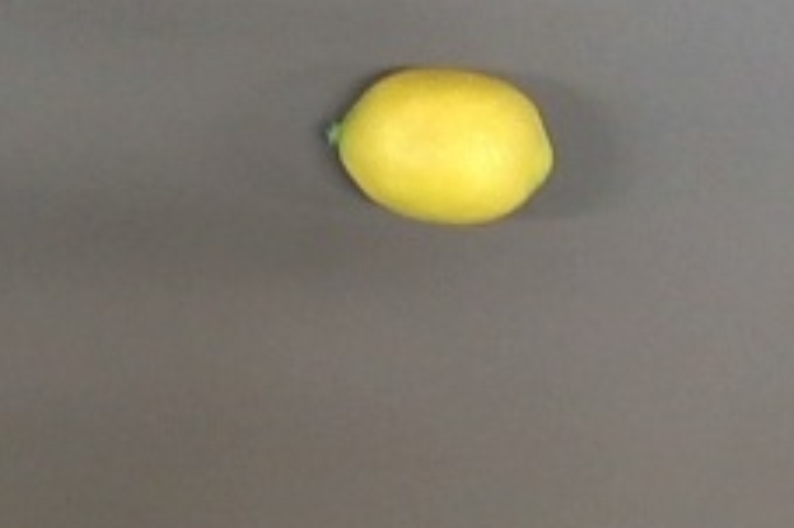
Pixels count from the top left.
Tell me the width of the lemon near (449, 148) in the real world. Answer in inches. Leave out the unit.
2.5
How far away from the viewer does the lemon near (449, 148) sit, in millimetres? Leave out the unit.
535
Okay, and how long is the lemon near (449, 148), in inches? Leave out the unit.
3.6
